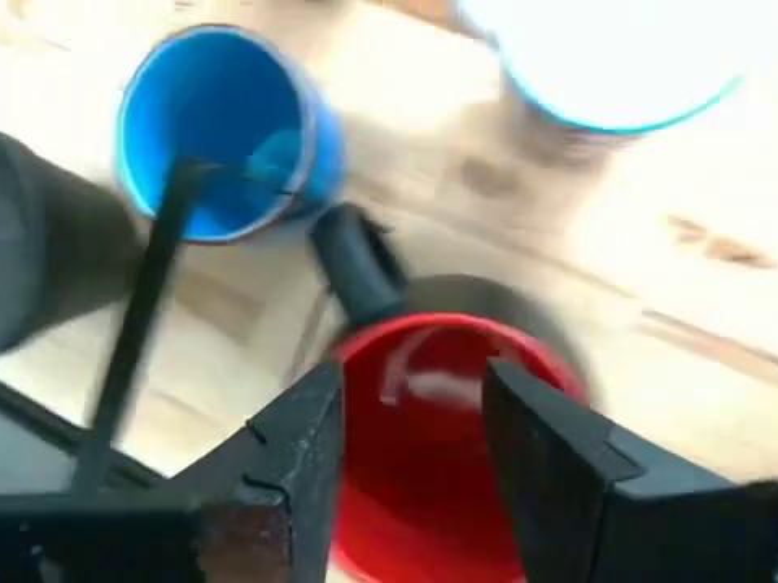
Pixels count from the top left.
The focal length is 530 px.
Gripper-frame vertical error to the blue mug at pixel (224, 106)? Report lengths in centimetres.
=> up 5 centimetres
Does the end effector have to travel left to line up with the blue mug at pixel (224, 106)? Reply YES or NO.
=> YES
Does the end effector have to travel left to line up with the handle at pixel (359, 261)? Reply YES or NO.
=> YES
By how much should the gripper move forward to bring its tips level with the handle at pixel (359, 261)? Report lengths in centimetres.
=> 7 centimetres
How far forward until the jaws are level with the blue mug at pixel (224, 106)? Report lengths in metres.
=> 0.18 metres
